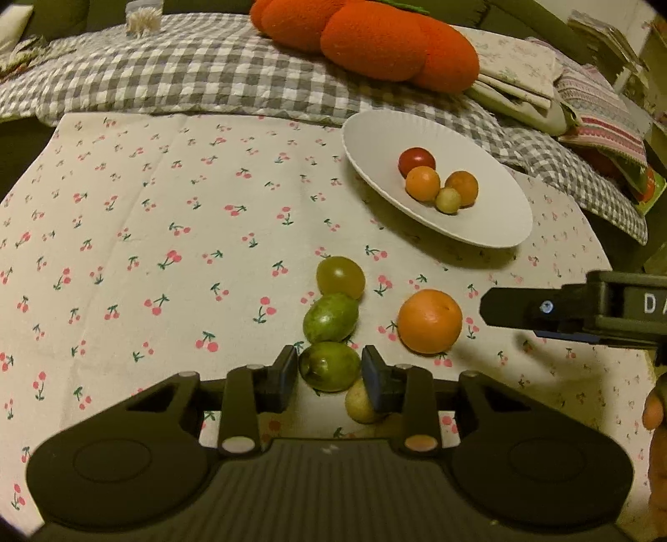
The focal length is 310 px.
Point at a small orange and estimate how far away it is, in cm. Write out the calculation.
Position in the image: (429, 322)
Opposite edges: (419, 353), (440, 291)
Apparent span = √((440 − 419)² + (353 − 291)²) = 65 px
Actual span ≈ 4.1 cm
Depth = focal length × actual span ÷ apparent span = 310 × 4.1 ÷ 65 = 19.6 cm
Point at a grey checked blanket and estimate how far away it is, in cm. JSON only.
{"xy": [207, 63], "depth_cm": 28.6}
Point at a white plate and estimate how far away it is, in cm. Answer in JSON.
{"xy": [499, 221], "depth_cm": 27.2}
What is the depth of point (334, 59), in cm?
30.1
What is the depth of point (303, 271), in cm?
21.1
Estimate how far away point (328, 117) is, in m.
0.32
